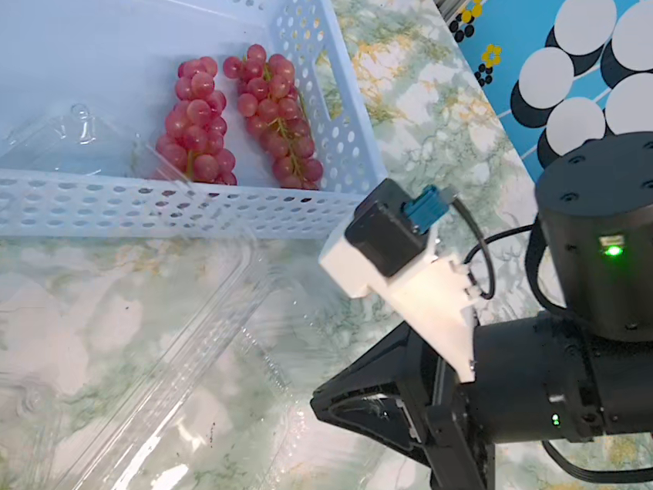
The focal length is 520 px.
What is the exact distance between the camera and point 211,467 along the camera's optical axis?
0.329 metres

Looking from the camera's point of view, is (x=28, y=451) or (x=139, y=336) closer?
(x=28, y=451)

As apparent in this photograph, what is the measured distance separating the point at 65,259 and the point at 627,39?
70.6cm

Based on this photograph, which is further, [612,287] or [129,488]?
[129,488]

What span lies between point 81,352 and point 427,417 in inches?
8.39

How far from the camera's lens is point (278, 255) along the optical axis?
43.5cm

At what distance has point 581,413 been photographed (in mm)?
234

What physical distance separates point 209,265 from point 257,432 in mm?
121

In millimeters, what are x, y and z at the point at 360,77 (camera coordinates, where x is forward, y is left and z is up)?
(612, -37, 182)

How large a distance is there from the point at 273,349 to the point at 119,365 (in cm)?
11.6

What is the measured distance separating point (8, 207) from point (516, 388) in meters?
0.284

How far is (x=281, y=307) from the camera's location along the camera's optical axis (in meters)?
0.413

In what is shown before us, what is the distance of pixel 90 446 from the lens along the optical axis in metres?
0.295

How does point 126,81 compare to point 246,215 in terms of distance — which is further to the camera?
point 126,81

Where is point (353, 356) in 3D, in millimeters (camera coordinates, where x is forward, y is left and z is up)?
(435, -22, -87)

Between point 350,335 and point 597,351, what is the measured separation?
0.768 feet

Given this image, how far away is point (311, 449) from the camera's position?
1.232 feet

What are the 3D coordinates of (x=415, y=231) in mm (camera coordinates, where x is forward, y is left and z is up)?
(232, -39, 6)

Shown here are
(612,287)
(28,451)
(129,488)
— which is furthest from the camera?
(129,488)

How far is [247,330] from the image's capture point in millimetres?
388

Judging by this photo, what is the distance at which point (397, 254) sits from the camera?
23.2cm

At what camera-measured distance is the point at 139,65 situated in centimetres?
43.1

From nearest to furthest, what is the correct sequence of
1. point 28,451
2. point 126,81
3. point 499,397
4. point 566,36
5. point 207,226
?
point 499,397 < point 28,451 < point 207,226 < point 126,81 < point 566,36
